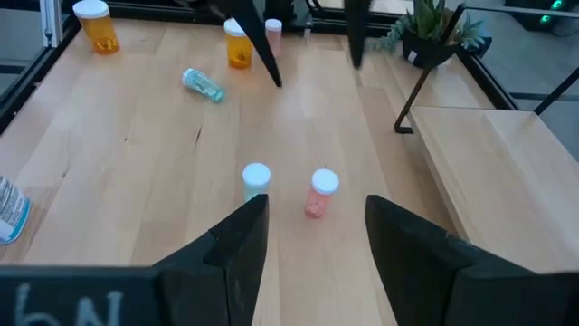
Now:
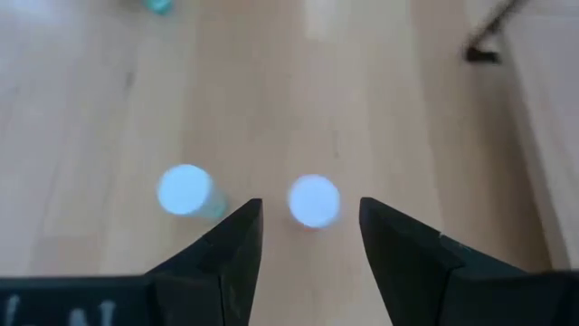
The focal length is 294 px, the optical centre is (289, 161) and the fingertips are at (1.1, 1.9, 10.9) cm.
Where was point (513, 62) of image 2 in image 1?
[418, 131]
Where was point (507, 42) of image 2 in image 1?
[414, 120]
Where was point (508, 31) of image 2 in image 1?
[412, 114]
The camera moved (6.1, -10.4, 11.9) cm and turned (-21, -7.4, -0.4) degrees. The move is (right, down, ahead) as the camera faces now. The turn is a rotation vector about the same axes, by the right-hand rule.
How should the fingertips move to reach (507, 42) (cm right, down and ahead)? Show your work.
Match in image 1: (414, 120)
Lens distortion: small
With the camera's turn undone = (414, 120) rotated by (21, 7.4, 0.4) degrees = (484, -9)
Parallax in y = -9 - 42 = -51 px
Pixels from centre = -9 - 161 = -170 px
Depth = (focal length * move down - pixels from centre * move ahead) / parallax = (294 * (-10.4) - (-170) * 11.9) / (-51) = (-3057.6 - (-2023)) / (-51) = -1034.6 / (-51) = 20.3 cm
Right of the camera ≈ 15.3 cm
Down from the camera ≈ -8.4 cm
Offset = (right, down, depth) - fingertips = (15.3, -8.4, 20.3) - (1.1, 1.9, 10.9) = (14.2, -10.3, 9.4) cm
Between the fingers? no
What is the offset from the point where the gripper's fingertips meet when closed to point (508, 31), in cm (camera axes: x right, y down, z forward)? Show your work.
Match in image 1: (412, 114)
Lens distortion: small
With the camera's turn undone = (412, 114) rotated by (21, 7.4, 0.4) degrees = (483, -17)
Parallax in y = -17 - 31 = -48 px
Pixels from centre = -17 - 161 = -178 px
Depth = (focal length * move down - pixels from centre * move ahead) / parallax = (294 * (-10.4) - (-178) * 11.9) / (-48) = (-3057.6 - (-2118.2)) / (-48) = -939.4 / (-48) = 19.6 cm
Right of the camera ≈ 14.8 cm
Down from the camera ≈ -8.8 cm
Offset = (right, down, depth) - fingertips = (14.8, -8.8, 19.6) - (1.1, 1.9, 10.9) = (13.7, -10.7, 8.7) cm
Between the fingers? no
